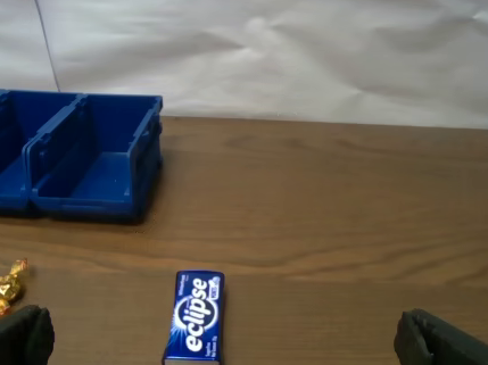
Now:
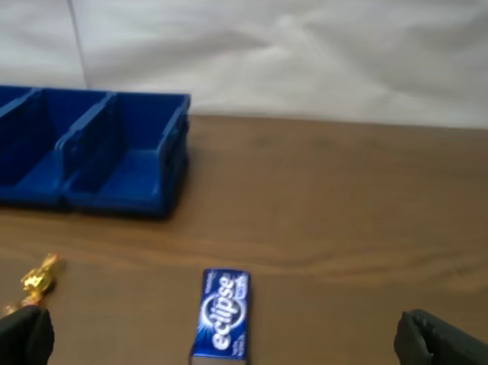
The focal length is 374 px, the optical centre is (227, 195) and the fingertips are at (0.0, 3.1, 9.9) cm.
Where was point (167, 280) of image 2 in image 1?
[140, 283]
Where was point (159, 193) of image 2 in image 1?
[131, 196]
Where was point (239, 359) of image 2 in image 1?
[213, 361]
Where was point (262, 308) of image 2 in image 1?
[235, 309]
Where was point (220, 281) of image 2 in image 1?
[193, 282]
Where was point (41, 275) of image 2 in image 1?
[9, 283]
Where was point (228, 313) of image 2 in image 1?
[201, 314]
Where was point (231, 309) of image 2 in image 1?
[204, 311]
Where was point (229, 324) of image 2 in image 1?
[203, 326]
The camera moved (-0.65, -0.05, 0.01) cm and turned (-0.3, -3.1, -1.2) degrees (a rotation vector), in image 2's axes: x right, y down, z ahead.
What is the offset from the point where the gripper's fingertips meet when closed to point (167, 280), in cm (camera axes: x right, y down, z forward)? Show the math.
Same point in image 1: (140, 283)
Lens distortion: small
Without the rotation = (140, 283) rotated by (0.3, 3.1, 1.2) degrees = (159, 278)
Shift in x = 159 − 167 = -8 px, too small to triangulate
Estimated depth ≈ 31.9 cm
Right of the camera = (x − centre x) × depth / focal length = (167 − 227) × 31.9 / 374 = -5.1 cm
Down from the camera = (y − centre y) × depth / focal length = (280 − 195) × 31.9 / 374 = 7.2 cm
From the fingertips = (right, down, depth) − fingertips = (-5.1, 7.2, 31.9) − (0.0, 3.1, 9.9) = (-5.1, 4.1, 22.0) cm
Is that point where the fingertips would close? no
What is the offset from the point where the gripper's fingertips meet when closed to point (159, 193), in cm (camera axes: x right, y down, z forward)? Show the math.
Same point in image 1: (131, 196)
Lens distortion: small
Without the rotation = (131, 196) rotated by (0.3, 3.1, 1.2) degrees = (152, 192)
Shift in x = 152 − 159 = -7 px, too small to triangulate
Estimated depth ≈ 34.9 cm
Right of the camera = (x − centre x) × depth / focal length = (159 − 227) × 34.9 / 374 = -6.3 cm
Down from the camera = (y − centre y) × depth / focal length = (193 − 195) × 34.9 / 374 = -0.2 cm
From the fingertips = (right, down, depth) − fingertips = (-6.3, -0.2, 34.9) − (0.0, 3.1, 9.9) = (-6.3, -3.3, 25.0) cm
Is that point where the fingertips would close? no
